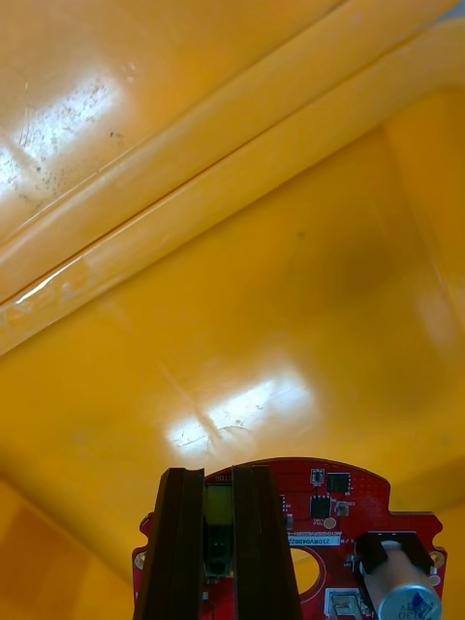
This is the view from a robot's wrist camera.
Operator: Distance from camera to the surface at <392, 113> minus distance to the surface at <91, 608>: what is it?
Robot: Something like -0.107 meters.
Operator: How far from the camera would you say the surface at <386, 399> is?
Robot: 0.227 meters.
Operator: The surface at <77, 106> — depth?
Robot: That's 0.160 meters.
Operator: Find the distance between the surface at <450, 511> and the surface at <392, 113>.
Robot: Somewhere around 0.269 meters.
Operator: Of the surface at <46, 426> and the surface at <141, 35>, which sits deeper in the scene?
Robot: It would be the surface at <46, 426>.
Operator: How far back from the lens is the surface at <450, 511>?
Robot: Close to 0.269 meters.
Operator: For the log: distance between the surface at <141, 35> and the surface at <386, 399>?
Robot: Estimated: 0.224 meters.
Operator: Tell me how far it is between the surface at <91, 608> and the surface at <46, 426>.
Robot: Somewhere around 0.147 meters.
